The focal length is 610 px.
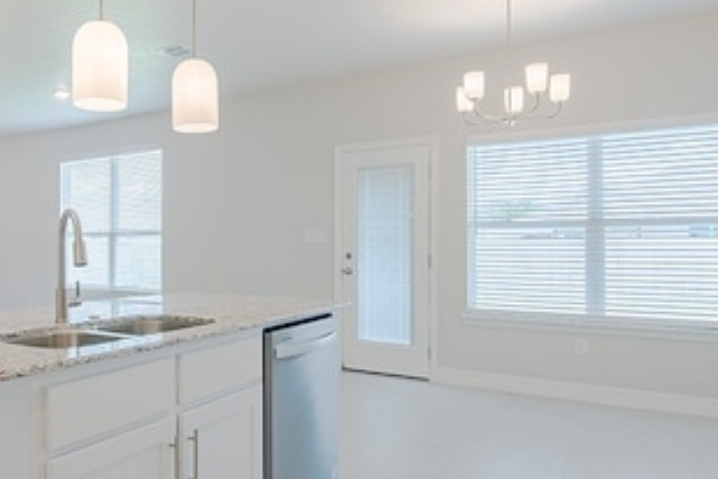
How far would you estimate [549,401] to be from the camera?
16.2ft

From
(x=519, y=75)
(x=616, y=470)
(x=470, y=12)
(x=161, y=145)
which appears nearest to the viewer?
(x=616, y=470)

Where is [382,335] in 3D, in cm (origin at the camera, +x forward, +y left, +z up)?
(559, -14, -85)

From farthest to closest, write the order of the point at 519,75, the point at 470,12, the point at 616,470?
the point at 519,75, the point at 470,12, the point at 616,470

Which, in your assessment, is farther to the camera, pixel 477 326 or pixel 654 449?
pixel 477 326

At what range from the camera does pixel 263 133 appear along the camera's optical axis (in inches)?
239

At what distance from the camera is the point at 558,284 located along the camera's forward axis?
5.10 metres

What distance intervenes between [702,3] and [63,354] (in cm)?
450

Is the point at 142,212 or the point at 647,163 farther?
the point at 142,212

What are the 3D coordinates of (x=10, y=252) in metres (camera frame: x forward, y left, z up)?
(7.74, 4.87, -0.18)

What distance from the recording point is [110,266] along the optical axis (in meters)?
7.27

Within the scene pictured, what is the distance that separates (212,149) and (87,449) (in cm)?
514

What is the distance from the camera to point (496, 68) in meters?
5.20

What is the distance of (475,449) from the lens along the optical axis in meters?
3.73

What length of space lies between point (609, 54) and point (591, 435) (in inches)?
104

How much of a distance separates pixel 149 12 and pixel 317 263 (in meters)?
2.83

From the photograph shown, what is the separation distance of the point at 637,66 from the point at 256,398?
383 centimetres

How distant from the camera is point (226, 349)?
6.90 feet

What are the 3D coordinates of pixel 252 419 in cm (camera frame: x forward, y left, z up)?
(225, 41, -67)

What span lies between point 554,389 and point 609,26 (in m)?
2.63

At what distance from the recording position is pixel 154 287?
22.7 ft

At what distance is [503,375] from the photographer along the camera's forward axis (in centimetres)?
520
